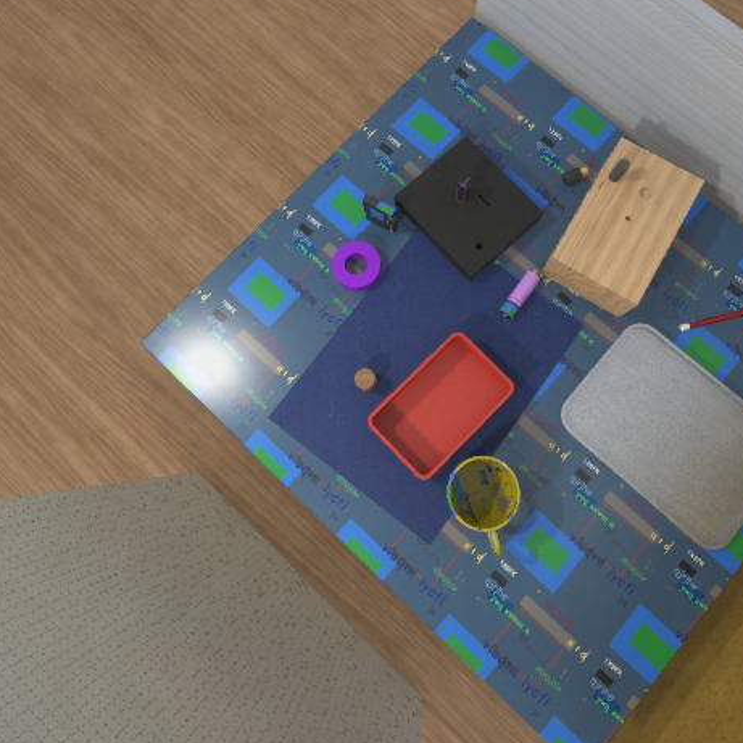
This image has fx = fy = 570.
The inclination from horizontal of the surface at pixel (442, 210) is 0°.
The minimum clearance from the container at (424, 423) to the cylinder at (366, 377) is 26 mm.
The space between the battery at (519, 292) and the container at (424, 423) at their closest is 65 mm.
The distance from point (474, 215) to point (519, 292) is 125 mm.
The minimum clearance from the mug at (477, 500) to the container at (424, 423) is 14 mm.
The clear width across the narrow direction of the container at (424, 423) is 98 mm.
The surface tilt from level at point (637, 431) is 0°.
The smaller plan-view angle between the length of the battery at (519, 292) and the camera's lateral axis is 53°.
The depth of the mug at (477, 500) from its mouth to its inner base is 77 mm.
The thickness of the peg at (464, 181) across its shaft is 17 mm.
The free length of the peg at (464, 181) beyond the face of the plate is 45 mm.
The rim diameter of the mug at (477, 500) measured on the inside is 79 mm.
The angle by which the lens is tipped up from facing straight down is 8°.
